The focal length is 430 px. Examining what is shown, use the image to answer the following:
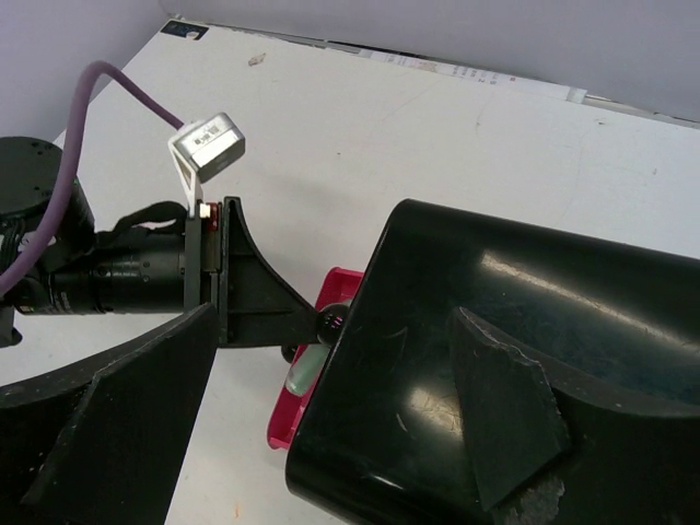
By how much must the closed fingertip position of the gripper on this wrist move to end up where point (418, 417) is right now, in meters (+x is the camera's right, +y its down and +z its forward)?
(0.040, 0.057, 0.061)

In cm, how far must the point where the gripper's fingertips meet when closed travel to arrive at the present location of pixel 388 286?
10.1

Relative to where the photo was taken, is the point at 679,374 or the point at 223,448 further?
the point at 223,448

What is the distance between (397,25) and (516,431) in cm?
62.8

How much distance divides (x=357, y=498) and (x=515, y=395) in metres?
0.147

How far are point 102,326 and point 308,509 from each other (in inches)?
13.21

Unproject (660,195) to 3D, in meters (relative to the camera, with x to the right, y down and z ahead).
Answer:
(0.307, -0.073, 0.420)

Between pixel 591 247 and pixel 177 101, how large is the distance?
0.663 metres

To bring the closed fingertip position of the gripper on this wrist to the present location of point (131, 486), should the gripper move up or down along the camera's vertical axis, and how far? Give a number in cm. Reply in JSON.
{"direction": "down", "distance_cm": 3.1}

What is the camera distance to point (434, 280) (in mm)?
241

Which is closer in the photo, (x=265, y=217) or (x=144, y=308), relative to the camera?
(x=144, y=308)

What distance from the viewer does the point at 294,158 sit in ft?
1.853

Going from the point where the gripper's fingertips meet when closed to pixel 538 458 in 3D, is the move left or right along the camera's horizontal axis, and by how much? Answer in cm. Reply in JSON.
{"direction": "right", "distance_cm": 4.2}

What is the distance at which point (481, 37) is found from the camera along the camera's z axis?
1.772 ft

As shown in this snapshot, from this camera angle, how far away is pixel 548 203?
446 millimetres

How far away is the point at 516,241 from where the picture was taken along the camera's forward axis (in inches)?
9.47

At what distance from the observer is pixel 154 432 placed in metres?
0.102

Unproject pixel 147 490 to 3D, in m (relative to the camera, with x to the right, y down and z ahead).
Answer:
(-0.048, 0.052, 0.099)

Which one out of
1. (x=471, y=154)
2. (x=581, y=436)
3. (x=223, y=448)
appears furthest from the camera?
(x=471, y=154)

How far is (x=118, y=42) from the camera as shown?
0.786m

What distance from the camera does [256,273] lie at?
0.282m

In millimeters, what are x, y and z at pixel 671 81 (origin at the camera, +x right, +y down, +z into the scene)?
(348, -204, 460)

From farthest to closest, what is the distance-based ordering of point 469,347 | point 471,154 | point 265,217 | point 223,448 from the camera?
1. point 265,217
2. point 471,154
3. point 223,448
4. point 469,347

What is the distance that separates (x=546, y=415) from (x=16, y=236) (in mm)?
255

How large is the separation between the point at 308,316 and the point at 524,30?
447 mm

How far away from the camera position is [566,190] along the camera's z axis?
0.448 metres

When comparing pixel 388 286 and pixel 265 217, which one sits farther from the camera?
pixel 265 217
